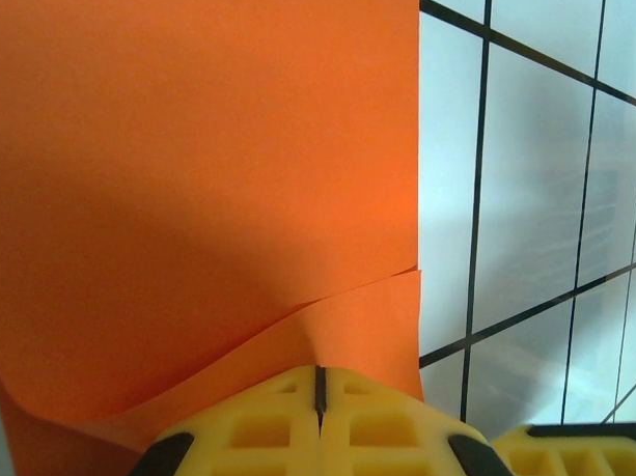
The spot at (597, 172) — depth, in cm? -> 20.5cm.
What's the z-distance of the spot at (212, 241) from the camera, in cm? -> 7.6cm.
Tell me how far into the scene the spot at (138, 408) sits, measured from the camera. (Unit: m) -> 0.070m.
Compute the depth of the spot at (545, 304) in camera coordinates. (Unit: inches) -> 7.1in.
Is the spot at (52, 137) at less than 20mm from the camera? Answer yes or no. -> No.
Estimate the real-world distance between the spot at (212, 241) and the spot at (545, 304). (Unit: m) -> 0.162m.
